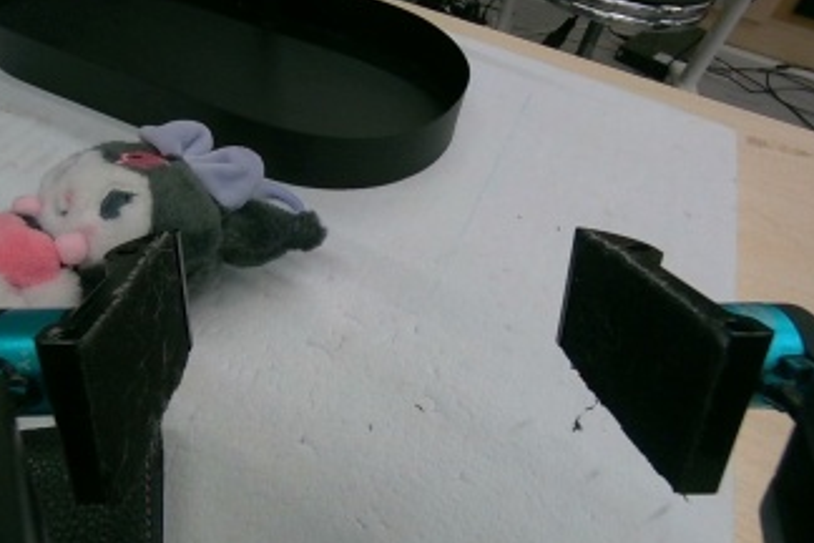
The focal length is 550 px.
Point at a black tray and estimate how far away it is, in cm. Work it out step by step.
Location: (322, 79)
Edge pixels: (46, 90), (463, 90)
Size in the image = 463 - 46 = 417 px
True size ≈ 22.5 cm
Distance from the camera = focal length × true size / size in the image = 550 × 22.5 / 417 = 29.7 cm
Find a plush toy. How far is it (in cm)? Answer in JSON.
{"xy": [129, 189], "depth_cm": 17.2}
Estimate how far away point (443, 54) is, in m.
0.317
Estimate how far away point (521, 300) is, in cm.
23.1
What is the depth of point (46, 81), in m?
0.287
